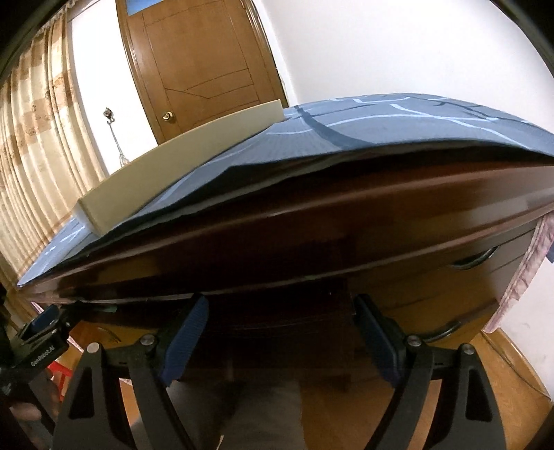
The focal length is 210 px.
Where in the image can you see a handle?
(474, 260)

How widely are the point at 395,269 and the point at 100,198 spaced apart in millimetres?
170

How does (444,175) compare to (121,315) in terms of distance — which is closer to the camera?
(444,175)

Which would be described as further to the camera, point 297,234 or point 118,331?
point 118,331

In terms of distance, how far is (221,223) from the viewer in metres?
0.071

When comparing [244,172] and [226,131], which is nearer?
[244,172]

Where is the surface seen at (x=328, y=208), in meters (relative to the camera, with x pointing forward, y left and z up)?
(0.066, -0.015, 0.010)

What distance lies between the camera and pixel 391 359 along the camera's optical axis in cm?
6.1

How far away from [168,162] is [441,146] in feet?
0.494

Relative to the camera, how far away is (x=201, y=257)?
3.24 inches

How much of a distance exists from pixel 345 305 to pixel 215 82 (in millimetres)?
1543

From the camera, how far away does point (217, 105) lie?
1.190 meters

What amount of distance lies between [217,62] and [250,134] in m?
1.420

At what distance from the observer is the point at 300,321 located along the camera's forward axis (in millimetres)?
104

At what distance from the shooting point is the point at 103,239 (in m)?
0.077

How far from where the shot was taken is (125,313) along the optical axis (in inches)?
5.33

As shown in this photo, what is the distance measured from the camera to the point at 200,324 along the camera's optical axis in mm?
95

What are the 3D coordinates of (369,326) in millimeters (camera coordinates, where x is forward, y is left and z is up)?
(85, -41, -40)
